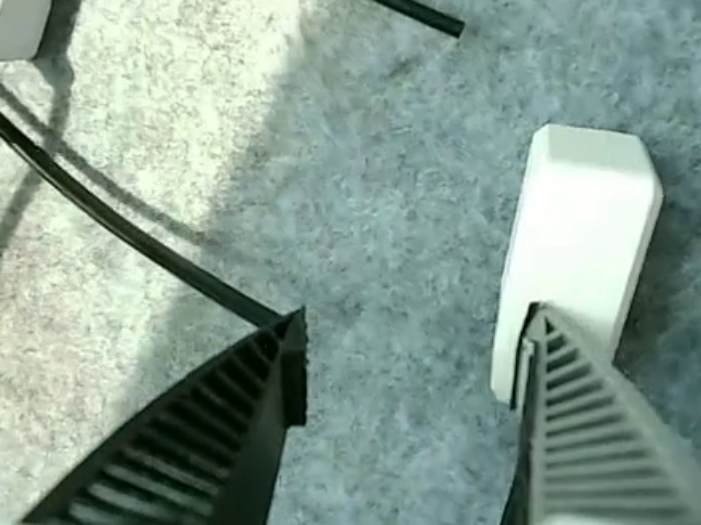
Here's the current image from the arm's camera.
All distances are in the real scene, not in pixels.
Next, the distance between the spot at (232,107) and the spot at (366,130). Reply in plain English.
3.5 centimetres or so.

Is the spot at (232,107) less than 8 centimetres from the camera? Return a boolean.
False

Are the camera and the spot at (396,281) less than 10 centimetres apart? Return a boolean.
False

